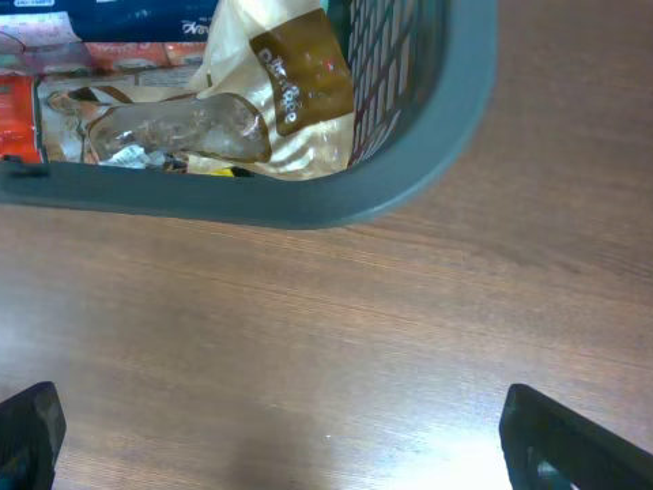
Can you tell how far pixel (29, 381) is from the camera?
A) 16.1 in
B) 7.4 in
A
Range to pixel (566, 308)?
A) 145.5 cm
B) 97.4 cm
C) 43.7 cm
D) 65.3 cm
C
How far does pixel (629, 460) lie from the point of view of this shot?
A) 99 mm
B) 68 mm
B
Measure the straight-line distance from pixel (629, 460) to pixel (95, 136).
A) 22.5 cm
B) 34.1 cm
B
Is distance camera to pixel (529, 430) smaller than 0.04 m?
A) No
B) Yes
A
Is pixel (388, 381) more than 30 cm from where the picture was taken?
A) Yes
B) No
A
